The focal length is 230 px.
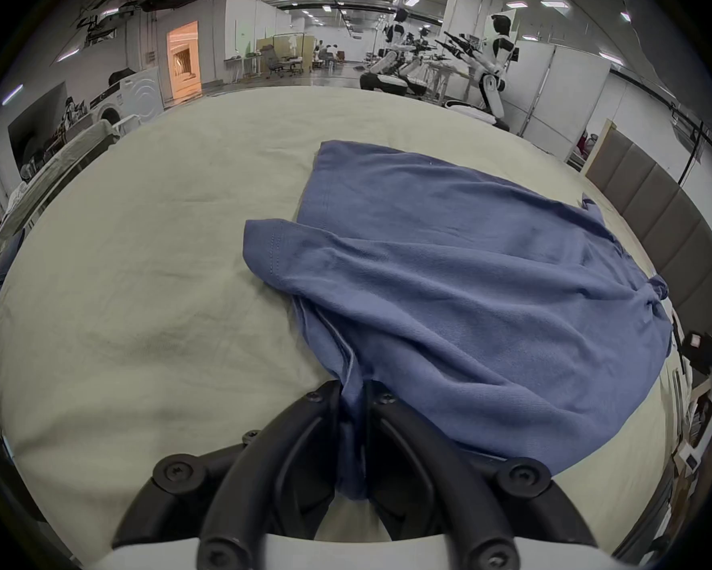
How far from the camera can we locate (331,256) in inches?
6.26

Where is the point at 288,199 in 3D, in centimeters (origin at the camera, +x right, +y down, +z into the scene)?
(-5.4, -6.9, 17.0)

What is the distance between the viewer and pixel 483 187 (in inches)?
9.47

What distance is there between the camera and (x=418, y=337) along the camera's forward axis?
13.6 centimetres

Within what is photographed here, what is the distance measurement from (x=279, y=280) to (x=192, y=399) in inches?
3.48

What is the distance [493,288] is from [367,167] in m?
0.16

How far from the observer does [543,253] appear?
0.20m

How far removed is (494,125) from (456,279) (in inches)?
100.25

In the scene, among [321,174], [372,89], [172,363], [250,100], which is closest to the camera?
[172,363]

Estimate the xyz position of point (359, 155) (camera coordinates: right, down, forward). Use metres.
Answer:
(0.003, -0.132, 0.209)

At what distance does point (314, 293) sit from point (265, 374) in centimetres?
5.7

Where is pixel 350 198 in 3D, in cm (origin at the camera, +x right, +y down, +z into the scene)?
(-0.5, -8.1, 20.5)

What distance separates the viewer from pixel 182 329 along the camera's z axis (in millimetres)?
101

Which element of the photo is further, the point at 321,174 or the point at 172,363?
the point at 321,174

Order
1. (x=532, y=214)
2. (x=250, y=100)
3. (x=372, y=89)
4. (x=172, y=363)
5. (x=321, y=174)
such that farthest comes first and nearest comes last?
(x=372, y=89)
(x=250, y=100)
(x=532, y=214)
(x=321, y=174)
(x=172, y=363)

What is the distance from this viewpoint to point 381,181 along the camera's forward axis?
219 mm

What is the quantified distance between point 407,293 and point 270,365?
0.10 m

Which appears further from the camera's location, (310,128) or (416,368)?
(310,128)

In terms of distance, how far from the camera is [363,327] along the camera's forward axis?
140 mm

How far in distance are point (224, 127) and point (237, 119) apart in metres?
0.05

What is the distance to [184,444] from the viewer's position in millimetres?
70

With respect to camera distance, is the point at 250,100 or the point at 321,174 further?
the point at 250,100

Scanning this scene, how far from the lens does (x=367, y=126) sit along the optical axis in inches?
12.07
